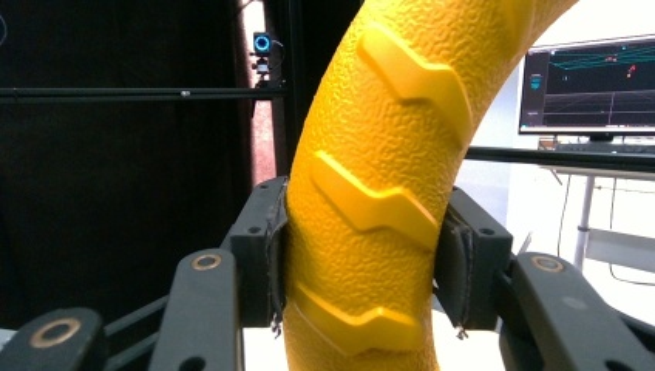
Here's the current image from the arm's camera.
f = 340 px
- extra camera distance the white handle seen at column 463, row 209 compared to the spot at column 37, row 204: white handle not visible
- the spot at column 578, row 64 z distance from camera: 126.7cm
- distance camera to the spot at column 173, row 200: 124.1cm
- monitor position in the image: column 590, row 85
